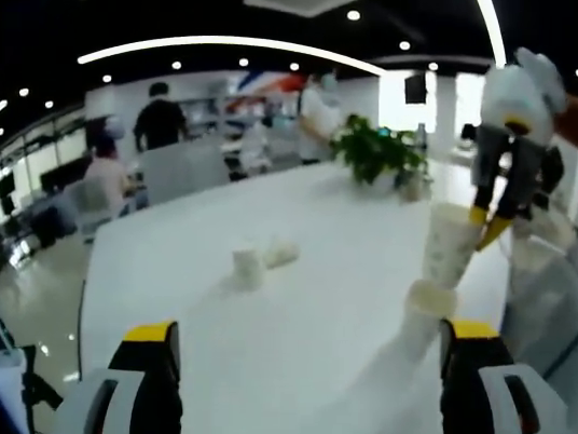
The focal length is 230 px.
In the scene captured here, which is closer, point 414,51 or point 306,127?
point 306,127

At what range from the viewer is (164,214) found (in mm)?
835

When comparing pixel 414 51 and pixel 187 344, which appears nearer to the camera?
pixel 187 344

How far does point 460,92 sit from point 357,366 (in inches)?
240.30

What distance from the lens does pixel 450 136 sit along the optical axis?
4.343 m

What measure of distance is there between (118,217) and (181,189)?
3.499 feet

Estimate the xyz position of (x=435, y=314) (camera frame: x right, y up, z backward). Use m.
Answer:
(0.169, -0.113, -0.211)

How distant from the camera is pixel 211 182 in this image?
3.733 ft

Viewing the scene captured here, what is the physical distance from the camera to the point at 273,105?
14.295ft

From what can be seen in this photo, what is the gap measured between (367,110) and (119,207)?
644.0 centimetres

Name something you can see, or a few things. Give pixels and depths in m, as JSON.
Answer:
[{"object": "upright cup", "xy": [248, 267], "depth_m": 0.409}, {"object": "paper cup", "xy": [450, 246], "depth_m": 0.187}, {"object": "potted plant", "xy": [372, 152], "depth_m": 0.756}, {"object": "white table", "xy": [258, 371], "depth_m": 0.262}]

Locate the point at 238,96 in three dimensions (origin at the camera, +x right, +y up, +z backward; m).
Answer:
(-1.242, 2.900, -4.939)

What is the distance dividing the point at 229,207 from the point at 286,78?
6016 mm

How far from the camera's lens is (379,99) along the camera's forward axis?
559.2 cm

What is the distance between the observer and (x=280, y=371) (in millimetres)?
261

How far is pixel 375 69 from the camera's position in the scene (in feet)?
15.708

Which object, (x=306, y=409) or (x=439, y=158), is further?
(x=439, y=158)

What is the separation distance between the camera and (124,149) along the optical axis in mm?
3656
